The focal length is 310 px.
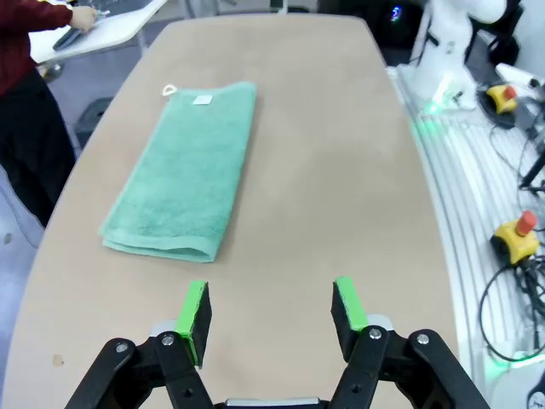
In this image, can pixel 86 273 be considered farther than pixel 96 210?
No

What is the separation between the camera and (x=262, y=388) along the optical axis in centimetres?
29.0

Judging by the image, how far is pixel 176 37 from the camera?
742mm

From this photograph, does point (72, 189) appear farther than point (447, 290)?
Yes

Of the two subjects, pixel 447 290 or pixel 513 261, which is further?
pixel 513 261

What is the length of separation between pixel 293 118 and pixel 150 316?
0.383 meters

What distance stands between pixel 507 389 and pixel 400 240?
0.334 meters

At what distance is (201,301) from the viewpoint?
0.128 m

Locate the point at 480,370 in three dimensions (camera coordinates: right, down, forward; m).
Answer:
(0.358, 0.275, 0.392)

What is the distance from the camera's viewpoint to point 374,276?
1.172 ft

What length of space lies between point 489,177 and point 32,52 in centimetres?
167.3

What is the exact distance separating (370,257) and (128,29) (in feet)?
3.355

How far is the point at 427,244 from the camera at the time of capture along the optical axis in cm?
37.6

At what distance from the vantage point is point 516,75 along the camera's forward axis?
82.1cm

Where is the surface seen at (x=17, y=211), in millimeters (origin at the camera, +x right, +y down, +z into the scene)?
(-1635, 13, 1512)

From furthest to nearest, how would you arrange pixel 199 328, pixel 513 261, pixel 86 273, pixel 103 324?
pixel 513 261 > pixel 86 273 > pixel 103 324 > pixel 199 328

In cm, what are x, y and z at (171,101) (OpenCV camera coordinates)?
(-19.5, -21.0, 55.7)

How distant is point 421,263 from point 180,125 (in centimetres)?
44.2

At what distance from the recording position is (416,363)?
8.9cm

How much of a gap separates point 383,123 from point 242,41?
0.423 m

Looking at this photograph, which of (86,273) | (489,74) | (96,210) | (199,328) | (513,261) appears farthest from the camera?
(489,74)

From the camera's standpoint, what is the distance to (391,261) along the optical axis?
367 mm

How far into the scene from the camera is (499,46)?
7.431ft
